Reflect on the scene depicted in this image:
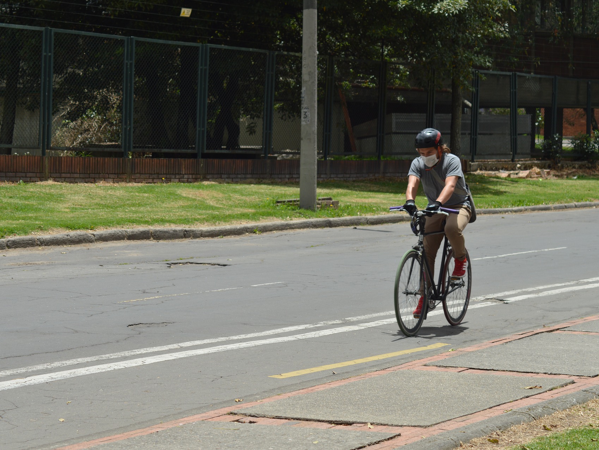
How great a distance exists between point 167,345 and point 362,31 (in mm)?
18869

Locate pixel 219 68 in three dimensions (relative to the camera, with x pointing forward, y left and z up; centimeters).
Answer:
(2138, 207, 403)

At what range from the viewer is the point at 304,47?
1721 cm

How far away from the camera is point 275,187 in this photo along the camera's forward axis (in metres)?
21.0

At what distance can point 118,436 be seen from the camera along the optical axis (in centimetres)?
472

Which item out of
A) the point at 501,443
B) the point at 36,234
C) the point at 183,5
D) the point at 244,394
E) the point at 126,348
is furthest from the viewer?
the point at 183,5

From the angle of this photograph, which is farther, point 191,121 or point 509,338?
point 191,121

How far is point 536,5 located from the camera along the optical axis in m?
39.1

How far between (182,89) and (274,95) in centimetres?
284

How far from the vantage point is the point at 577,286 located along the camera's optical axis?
10.3 metres

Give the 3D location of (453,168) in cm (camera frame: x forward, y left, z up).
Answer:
(777, -144, 53)

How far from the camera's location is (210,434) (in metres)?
4.69

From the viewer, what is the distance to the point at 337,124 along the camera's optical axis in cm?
2383

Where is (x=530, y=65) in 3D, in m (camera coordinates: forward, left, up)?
(38.88, -10.74, 7.42)

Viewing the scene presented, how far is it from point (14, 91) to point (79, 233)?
648 cm

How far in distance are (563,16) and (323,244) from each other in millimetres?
29768

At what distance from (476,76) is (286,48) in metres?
7.04

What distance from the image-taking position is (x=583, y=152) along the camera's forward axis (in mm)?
32253

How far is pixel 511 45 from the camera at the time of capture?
37.0m

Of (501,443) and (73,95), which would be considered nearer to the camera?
(501,443)

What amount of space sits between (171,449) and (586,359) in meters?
3.51

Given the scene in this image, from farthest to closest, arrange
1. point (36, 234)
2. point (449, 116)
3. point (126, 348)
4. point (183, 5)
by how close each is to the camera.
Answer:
point (449, 116) → point (183, 5) → point (36, 234) → point (126, 348)

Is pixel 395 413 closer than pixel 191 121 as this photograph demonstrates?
Yes
